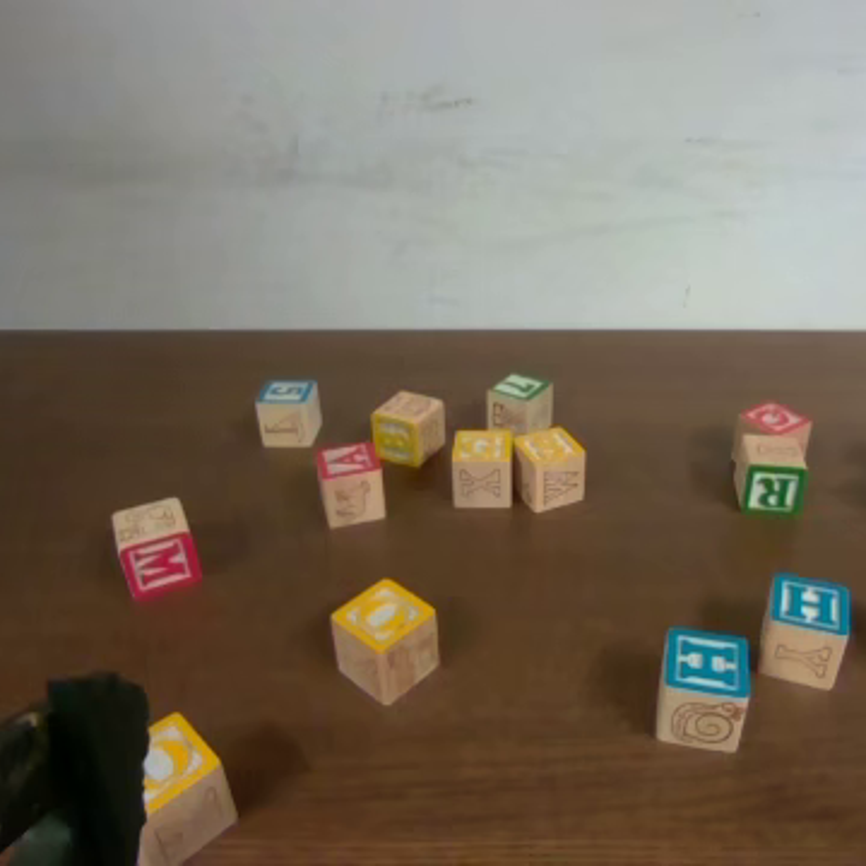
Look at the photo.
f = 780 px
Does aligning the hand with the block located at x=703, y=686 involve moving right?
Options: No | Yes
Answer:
Yes
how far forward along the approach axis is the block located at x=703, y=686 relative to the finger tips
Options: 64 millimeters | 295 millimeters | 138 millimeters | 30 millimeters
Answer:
138 millimeters
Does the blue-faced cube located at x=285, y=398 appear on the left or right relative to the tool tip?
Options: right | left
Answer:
left
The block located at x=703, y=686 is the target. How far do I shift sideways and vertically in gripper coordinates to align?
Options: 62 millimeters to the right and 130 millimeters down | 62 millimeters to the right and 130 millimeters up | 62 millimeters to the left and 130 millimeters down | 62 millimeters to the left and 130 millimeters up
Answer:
62 millimeters to the right and 130 millimeters down
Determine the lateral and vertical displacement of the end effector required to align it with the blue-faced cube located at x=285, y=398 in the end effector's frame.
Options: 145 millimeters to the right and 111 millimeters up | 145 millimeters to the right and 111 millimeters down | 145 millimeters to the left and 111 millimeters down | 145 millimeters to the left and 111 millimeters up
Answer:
145 millimeters to the left and 111 millimeters down
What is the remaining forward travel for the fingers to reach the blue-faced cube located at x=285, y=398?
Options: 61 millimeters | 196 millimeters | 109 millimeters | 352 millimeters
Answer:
352 millimeters
